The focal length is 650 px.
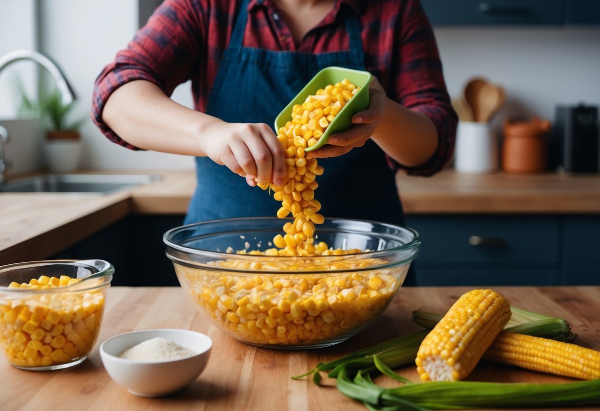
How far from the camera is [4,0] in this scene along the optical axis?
288 cm

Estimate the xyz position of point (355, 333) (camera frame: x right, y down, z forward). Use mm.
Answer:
(87, 199, 1004)

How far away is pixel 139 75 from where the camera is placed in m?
1.38

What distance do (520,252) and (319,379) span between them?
1.65 m

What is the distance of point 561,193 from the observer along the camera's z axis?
2.27m

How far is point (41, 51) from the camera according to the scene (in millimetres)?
2953

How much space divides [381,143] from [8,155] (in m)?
1.92

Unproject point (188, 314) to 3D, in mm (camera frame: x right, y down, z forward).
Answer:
(-199, 195, 1158)

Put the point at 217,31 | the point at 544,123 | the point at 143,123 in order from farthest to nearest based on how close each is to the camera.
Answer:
the point at 544,123, the point at 217,31, the point at 143,123

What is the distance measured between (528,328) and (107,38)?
2.50 meters

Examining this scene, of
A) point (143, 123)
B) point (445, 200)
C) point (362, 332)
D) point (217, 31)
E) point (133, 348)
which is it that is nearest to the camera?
point (133, 348)

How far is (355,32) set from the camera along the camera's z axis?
63.1 inches

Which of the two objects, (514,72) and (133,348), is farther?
(514,72)

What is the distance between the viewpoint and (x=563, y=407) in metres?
0.80

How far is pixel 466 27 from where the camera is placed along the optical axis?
2756mm

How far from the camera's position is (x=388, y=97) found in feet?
5.52

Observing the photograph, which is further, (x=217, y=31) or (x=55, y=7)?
(x=55, y=7)

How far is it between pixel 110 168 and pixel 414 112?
2020 millimetres

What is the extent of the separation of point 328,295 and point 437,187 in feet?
5.00

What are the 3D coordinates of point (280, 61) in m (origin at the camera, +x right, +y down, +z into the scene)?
(-0.05, -0.35, 1.59)

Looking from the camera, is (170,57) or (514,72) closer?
(170,57)

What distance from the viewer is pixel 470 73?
3033mm

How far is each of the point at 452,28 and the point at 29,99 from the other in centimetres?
197
